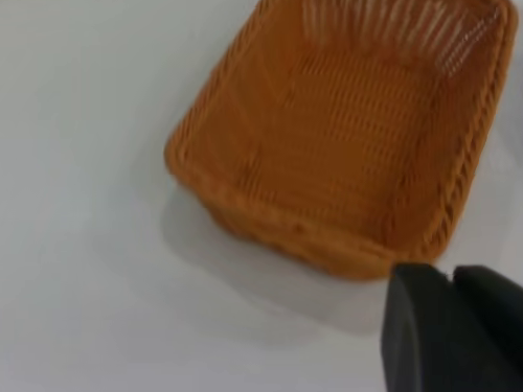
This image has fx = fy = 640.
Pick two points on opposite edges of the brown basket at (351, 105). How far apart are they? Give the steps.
Actual span ≈ 22.5 cm
Edges: (226, 52), (478, 159)
Span in the image = sqrt((478 - 226)^2 + (159 - 52)^2) = 274 px
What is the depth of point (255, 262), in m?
0.549
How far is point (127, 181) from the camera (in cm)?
60.4
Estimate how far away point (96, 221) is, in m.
0.585
